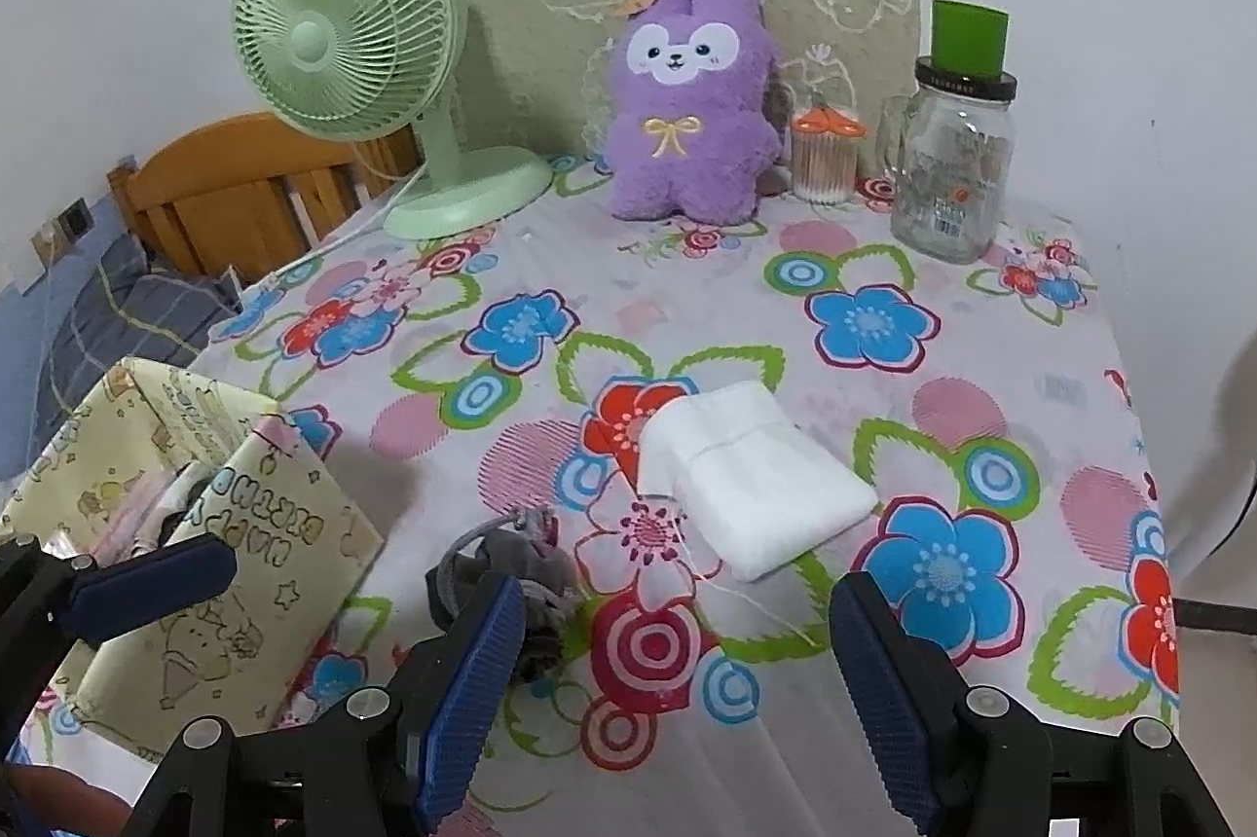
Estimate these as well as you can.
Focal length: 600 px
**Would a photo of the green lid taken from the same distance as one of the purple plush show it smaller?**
yes

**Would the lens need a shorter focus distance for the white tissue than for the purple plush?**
yes

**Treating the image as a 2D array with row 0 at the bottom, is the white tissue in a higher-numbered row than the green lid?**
no

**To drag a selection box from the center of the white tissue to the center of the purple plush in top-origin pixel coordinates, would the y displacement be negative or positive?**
negative

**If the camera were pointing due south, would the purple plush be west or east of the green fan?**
west

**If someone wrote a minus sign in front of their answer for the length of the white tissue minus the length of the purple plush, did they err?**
no

